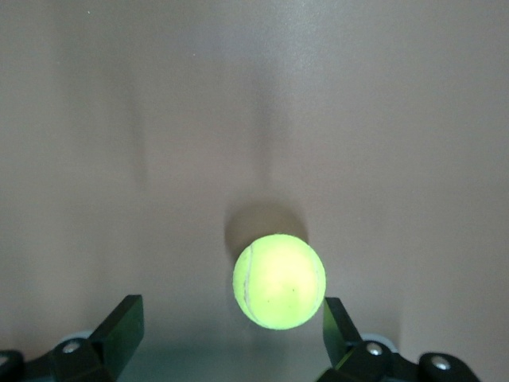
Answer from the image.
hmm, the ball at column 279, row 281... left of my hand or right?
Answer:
Right, as far as I can tell.
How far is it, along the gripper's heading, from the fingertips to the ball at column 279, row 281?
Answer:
Estimated 2.5 centimetres.
